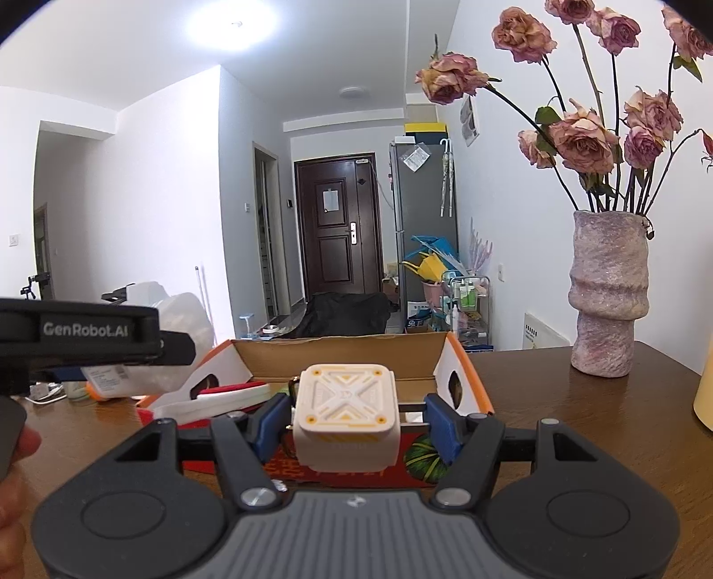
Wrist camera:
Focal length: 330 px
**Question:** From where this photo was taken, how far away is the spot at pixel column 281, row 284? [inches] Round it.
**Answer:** It's 156 in away.

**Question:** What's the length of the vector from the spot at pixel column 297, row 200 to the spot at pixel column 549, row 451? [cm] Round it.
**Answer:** Around 488 cm.

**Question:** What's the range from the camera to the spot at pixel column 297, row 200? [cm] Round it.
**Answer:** The spot at pixel column 297, row 200 sits about 451 cm away.

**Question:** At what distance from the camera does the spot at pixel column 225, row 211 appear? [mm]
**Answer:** 2593 mm.

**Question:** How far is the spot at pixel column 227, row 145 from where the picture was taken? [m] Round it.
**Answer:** Close to 2.52 m.

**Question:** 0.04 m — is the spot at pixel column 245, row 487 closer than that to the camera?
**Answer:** no

